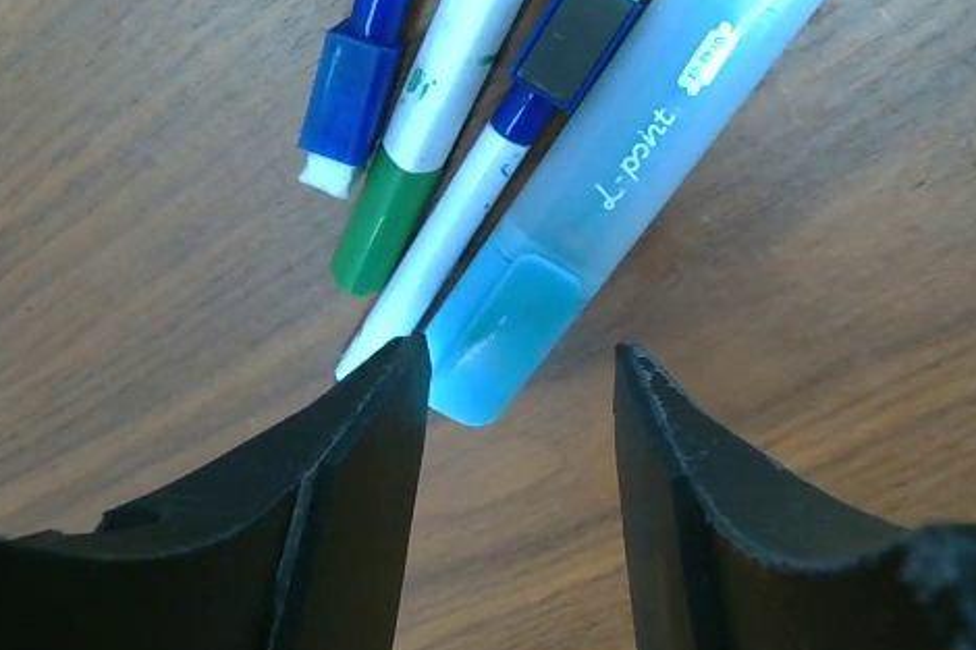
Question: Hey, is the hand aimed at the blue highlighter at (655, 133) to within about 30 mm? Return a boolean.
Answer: False

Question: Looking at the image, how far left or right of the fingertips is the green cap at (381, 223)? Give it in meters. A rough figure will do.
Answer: Left: 0.03 m.

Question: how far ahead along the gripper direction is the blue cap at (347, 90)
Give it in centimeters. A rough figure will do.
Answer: Around 3 cm.

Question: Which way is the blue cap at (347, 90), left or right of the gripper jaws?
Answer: Left.

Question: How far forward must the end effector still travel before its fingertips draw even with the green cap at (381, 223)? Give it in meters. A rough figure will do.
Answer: Around 0.02 m.

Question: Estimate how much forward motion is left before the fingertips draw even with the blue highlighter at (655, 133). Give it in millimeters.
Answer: Around 24 mm.

